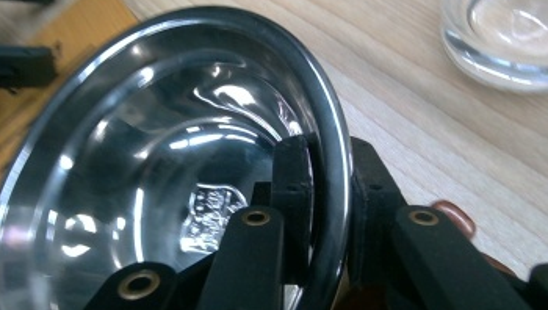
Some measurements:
* **distance from camera to the surface at column 79, row 219:** 124 mm
* **the shiny steel bowl at column 155, row 149 camera range:** 139 mm
* **the surface at column 426, row 223 depth (from camera):** 65 mm
* **measured distance the surface at column 107, row 107 to the shiny steel bowl at column 155, row 149:** 24 mm
* **depth of the surface at column 204, row 47:** 111 mm
